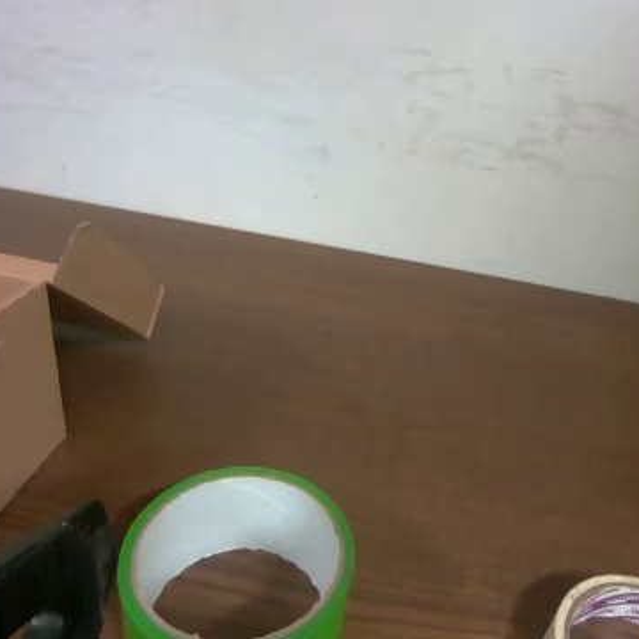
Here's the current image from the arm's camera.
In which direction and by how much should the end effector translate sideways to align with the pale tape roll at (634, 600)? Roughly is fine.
11 cm right

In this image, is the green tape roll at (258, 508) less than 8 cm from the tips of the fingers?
No

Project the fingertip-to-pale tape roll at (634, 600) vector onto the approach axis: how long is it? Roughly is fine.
Roughly 12 cm

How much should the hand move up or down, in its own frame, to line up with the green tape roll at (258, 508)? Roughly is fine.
11 cm down

